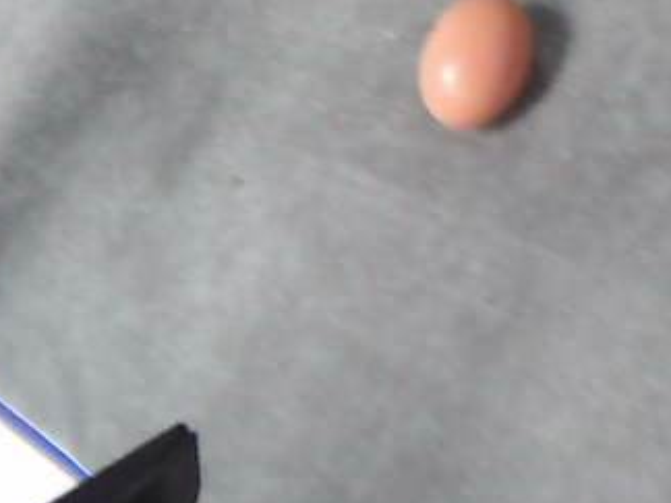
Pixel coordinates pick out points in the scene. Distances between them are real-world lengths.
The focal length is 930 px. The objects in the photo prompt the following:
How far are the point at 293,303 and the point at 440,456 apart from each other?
104 millimetres

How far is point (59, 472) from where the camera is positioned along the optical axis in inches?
18.90

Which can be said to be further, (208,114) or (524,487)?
(208,114)

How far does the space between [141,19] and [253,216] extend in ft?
0.549

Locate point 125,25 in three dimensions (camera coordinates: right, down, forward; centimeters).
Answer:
(-12.0, -13.1, 55.7)

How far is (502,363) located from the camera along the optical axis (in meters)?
0.357

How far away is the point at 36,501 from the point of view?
0.484 m

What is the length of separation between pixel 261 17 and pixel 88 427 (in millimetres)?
223

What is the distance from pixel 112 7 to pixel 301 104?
0.173m

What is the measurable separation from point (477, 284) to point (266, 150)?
5.60 inches

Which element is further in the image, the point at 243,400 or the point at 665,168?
the point at 243,400

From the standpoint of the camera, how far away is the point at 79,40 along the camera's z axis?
0.578 metres

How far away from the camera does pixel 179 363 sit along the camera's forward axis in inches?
17.73

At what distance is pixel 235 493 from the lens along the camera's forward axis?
1.344 ft

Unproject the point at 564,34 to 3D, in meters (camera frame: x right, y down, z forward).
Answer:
(0.097, -0.093, 0.386)

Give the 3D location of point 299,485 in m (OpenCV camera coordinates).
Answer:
(-0.014, 0.096, 0.393)

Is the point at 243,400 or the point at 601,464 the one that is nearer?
the point at 601,464

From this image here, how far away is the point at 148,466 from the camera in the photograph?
11.1 centimetres

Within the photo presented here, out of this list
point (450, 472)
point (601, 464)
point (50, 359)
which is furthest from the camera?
point (50, 359)

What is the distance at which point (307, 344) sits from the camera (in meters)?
0.413

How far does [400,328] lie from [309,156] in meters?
0.105

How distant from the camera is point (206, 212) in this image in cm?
47.2

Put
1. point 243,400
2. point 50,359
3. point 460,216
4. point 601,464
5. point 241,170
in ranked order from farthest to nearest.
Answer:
point 50,359
point 241,170
point 243,400
point 460,216
point 601,464
